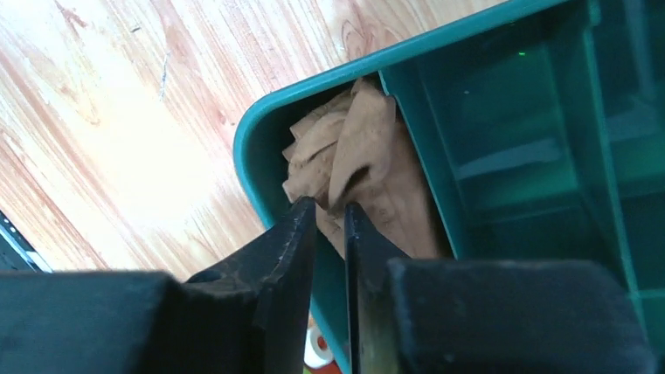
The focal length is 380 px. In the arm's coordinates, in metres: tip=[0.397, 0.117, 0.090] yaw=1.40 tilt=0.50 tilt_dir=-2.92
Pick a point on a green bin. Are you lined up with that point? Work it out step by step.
Green bin: pixel (555, 92)
Where the gripper would land: (329, 207)
Offset right in the picture ~ 0.095 m
Offset up in the picture ~ 0.034 m
Picture right, in the arm's axes = (cos(yaw), sin(yaw)) = (cos(1.40), sin(1.40)) = (0.170, 0.985)
Picture up, in the arm's axes = (-sin(yaw), cos(yaw)) = (-0.985, 0.170)
Move = offset right * picture right + offset up * picture up = 0.095 * (0.170, 0.985) + 0.034 * (-0.985, 0.170) = (-0.017, 0.099) m
New position = tip + move = (0.397, 0.117) + (-0.017, 0.099) = (0.380, 0.216) m
Distance to move = sqrt((-0.017)**2 + 0.099**2) = 0.100 m
Lined up (within 0.02 m)? 0.100 >= 0.02, so no
